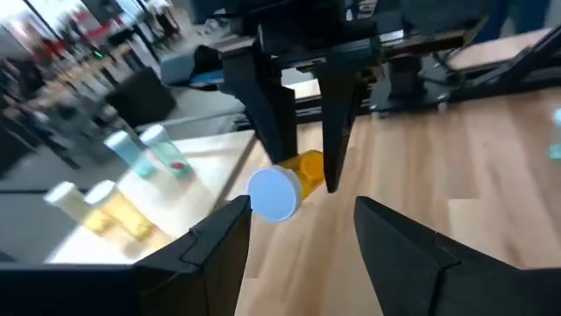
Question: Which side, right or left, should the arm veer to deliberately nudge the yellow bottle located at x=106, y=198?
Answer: left

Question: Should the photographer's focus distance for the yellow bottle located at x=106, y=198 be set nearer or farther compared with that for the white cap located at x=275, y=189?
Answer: farther

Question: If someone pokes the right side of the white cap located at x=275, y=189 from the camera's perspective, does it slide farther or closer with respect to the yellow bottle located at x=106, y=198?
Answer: closer

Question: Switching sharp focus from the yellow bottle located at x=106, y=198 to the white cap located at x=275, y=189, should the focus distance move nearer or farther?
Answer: nearer

